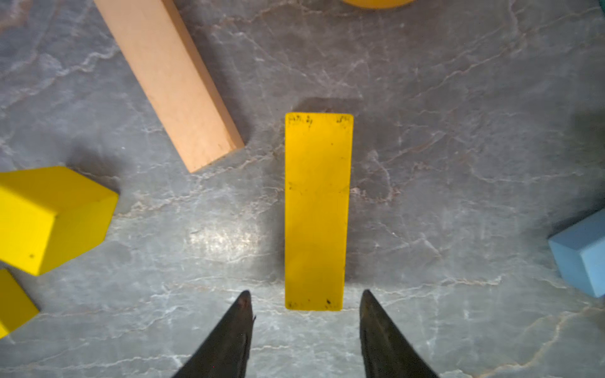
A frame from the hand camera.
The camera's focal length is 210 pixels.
Question: How long is the yellow bar at pixel x=318, y=134 from one end to the other?
[A] 8.5 cm [B] 4.8 cm
Answer: [A]

Question: Depth estimate for the plain tan wooden bar at pixel x=146, y=25, please.
[A] 66.5 cm [B] 33.5 cm [C] 16.9 cm [D] 8.5 cm
Answer: [D]

Question: To pick up the yellow bar at pixel x=318, y=134, how wide is it across?
[A] 1.4 cm [B] 2.8 cm
Answer: [B]

Question: What's the z-distance of the yellow bar at pixel x=318, y=134 from the camera?
[A] 16.0 cm [B] 9.0 cm
Answer: [B]

